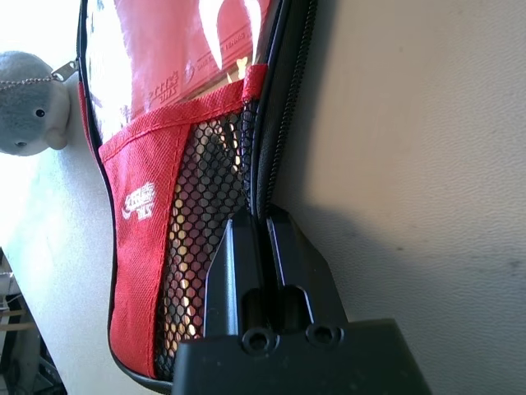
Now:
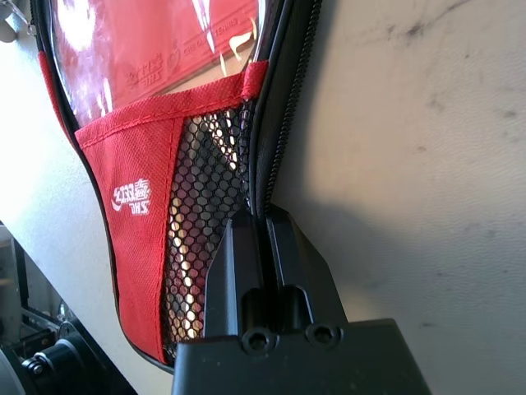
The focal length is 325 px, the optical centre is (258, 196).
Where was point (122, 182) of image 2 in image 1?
[132, 188]
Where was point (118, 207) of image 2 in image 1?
[127, 215]
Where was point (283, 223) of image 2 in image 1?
on the gripper
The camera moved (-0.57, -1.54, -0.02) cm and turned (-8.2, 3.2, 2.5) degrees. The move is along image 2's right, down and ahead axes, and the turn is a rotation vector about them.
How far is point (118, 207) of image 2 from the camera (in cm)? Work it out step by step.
Same point in image 1: (127, 215)
Lens distortion: small
Corrected for the turn = (127, 215) rotated by (8.2, -3.2, -2.5) degrees = (105, 175)
Shift in y = 175 - 207 = -32 px
Pixels from centre = 175 - 196 = -21 px
Depth = (focal length × move down - pixels from centre × move ahead) / shift = (325 × (-1.54) - (-21) × (-0.02)) / (-32) = (-500.5 - 0.42) / (-32) = -500.92 / (-32) = 15.7 cm
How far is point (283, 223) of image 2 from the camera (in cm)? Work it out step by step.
Same point in image 1: it moves with the camera, so can't triangulate
Estimated depth ≈ 10.8 cm
